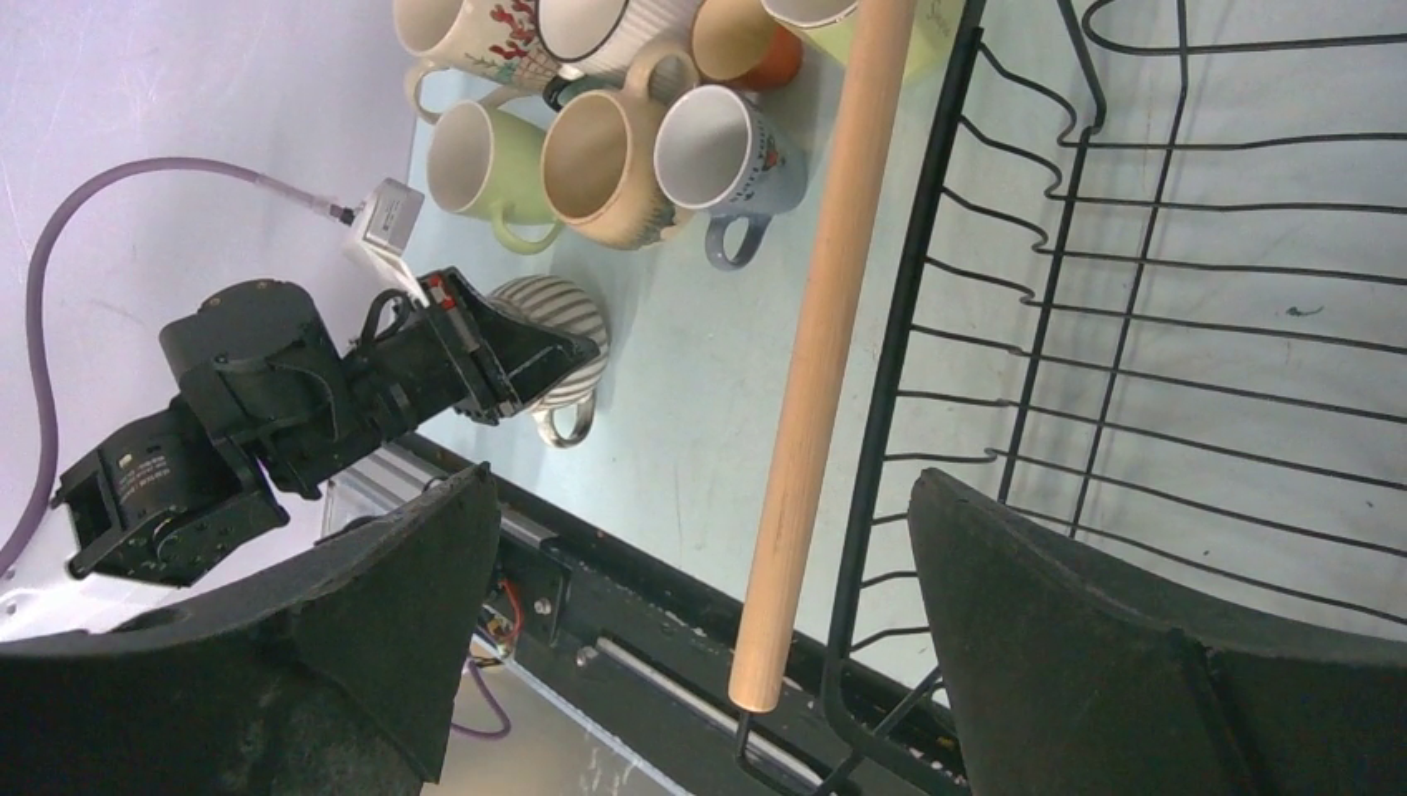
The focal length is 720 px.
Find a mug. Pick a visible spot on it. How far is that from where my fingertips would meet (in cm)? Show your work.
Where the fingertips would meet: pixel (701, 480), depth ≈ 14.9 cm
Mug: pixel (730, 165), depth ≈ 41.6 cm
Forward = object depth − fingertip depth = 41.6 − 14.9 = 26.7 cm
Right of the fingertips ≈ 1.4 cm
Down from the fingertips ≈ -15.3 cm
Distance = √(forward² + right² + down²) = √(26.7² + 1.4² + (-15.3)²) = 30.8 cm
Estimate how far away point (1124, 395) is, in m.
0.35
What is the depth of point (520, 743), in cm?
63.3
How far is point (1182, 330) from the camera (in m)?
0.34
